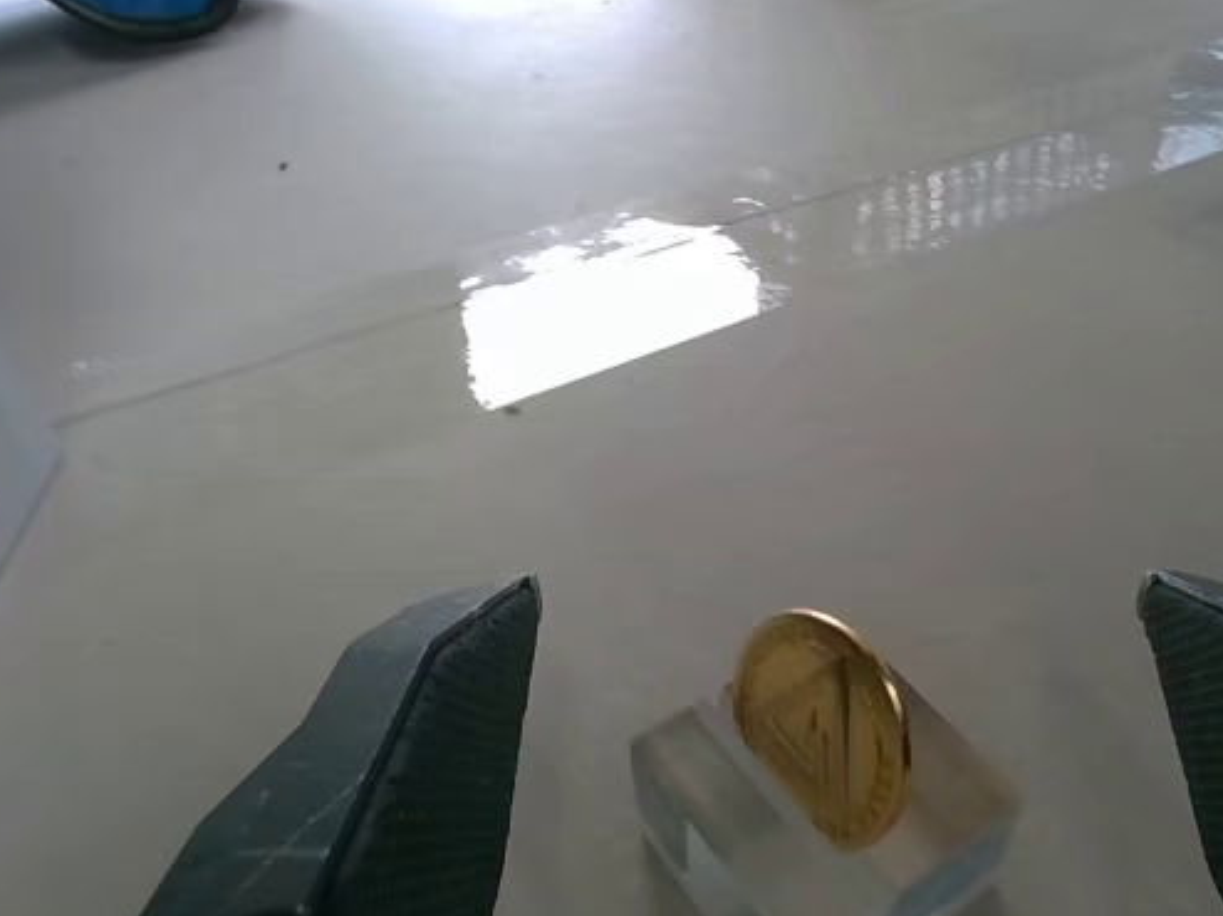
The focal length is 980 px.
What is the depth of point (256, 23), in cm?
35.3
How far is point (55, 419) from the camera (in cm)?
18.9
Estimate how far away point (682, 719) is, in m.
0.115
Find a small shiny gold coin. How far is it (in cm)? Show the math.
Pixel: (815, 701)
Opposite edges: (756, 632), (903, 806)
Span in pixels = √((903 - 756)² + (806 - 632)²) = 228 px
True span ≈ 2.5 cm
Depth = focal length × true span / span in pixels = 980 × 2.5 / 228 = 10.7 cm
